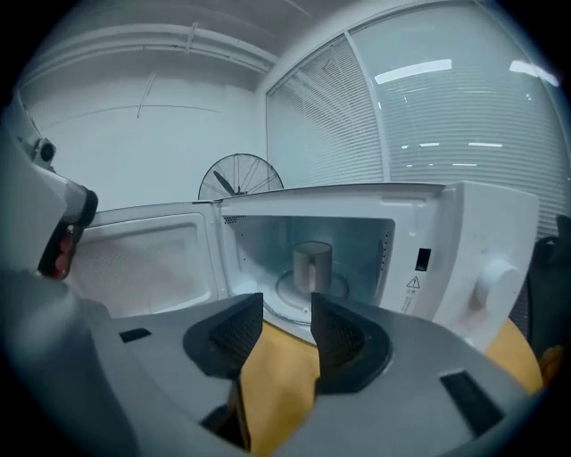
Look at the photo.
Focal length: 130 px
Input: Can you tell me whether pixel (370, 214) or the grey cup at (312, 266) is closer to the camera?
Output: pixel (370, 214)
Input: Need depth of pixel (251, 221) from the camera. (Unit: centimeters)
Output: 33.9
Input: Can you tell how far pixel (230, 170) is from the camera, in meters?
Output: 1.003
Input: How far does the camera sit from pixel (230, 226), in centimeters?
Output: 27.5
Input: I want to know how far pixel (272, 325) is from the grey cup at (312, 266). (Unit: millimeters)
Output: 151
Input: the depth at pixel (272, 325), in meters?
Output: 0.243
